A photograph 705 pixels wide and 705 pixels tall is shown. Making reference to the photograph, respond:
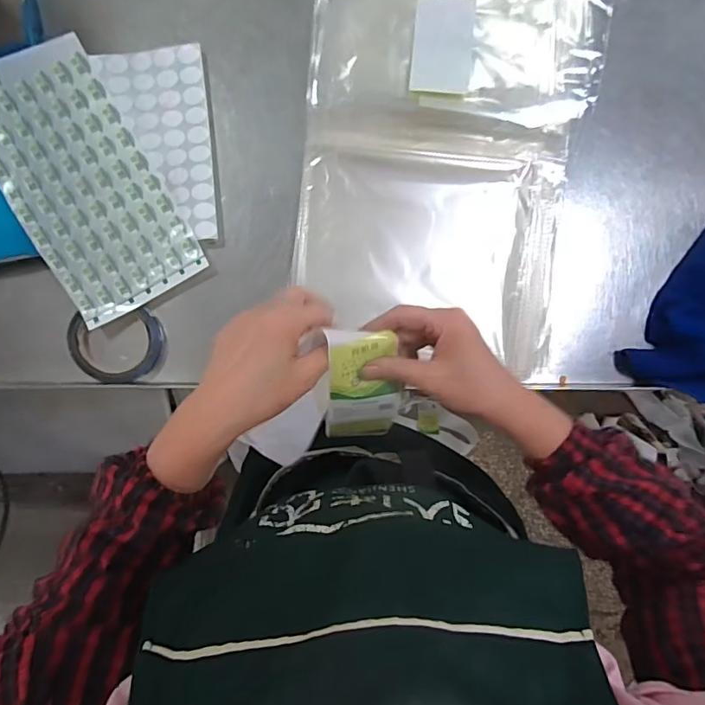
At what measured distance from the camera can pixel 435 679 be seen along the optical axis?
22.5 cm

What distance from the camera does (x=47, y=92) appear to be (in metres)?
0.514

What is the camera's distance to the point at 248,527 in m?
0.354

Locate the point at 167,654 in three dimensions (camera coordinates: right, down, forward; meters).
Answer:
(-0.093, 0.152, 0.242)

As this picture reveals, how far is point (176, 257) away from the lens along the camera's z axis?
528 mm

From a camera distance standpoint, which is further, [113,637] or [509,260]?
[509,260]

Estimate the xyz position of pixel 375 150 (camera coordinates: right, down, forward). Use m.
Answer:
(0.025, -0.209, 0.522)

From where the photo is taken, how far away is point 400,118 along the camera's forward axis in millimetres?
513

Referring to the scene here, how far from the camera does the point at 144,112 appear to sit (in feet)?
1.753

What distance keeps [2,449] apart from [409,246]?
3.443ft

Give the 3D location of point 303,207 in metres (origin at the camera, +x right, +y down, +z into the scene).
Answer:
(-0.051, -0.152, 0.527)

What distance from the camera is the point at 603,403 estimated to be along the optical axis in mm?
1296

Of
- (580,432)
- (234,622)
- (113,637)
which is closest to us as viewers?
(234,622)

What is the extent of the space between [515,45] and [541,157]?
0.109 metres

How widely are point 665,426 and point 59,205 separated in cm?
137.4

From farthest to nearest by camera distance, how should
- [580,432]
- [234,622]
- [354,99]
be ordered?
[354,99]
[580,432]
[234,622]

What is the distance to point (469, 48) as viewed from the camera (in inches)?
19.71

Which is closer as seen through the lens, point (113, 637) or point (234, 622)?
point (234, 622)

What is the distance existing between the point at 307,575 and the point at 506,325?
34.0 centimetres

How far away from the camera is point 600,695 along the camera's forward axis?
8.52 inches

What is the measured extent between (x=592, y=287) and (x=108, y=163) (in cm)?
52.9

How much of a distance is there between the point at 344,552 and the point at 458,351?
16.5 centimetres
